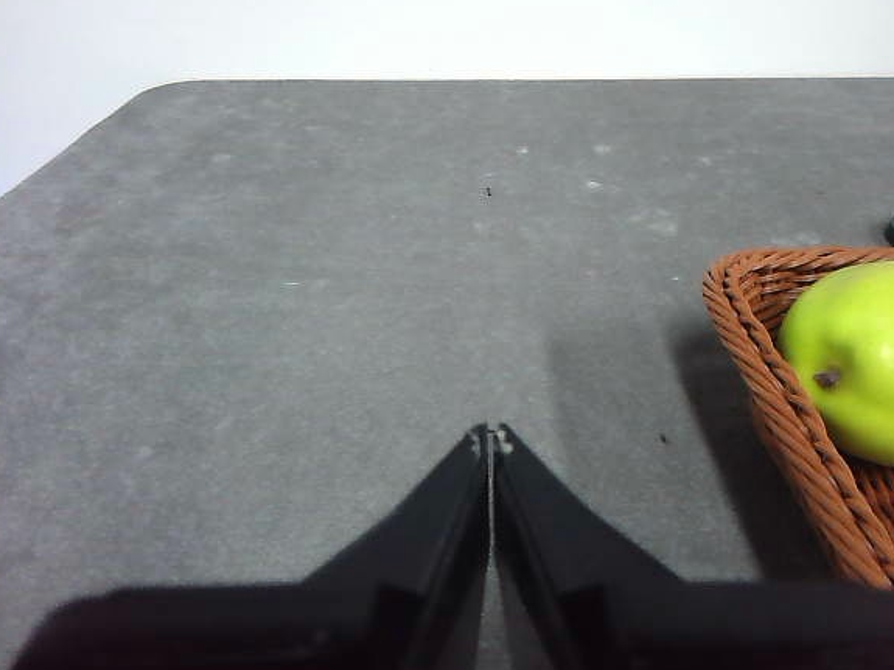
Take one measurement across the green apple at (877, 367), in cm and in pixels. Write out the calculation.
True size ≈ 7.1 cm
Edge pixels: (877, 261), (877, 464)
Apparent size = 464 − 261 = 203 px
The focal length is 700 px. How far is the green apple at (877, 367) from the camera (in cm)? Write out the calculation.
Distance from the camera = focal length × true size ÷ apparent size = 700 × 7.1 ÷ 203 = 24.5 cm
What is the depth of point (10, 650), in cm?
22.0
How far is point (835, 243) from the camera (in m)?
0.444
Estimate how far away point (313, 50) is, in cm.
70.5
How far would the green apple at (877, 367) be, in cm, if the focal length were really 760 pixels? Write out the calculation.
Distance from the camera = focal length × true size ÷ apparent size = 760 × 7.1 ÷ 203 = 26.6 cm
